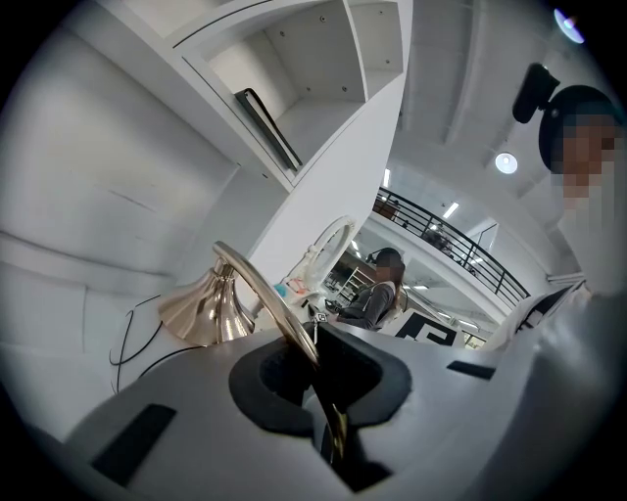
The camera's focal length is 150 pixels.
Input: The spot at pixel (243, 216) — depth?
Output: 33.2 cm.
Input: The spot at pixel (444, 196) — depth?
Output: 383.2 cm.
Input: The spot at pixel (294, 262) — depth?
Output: 107.1 cm.
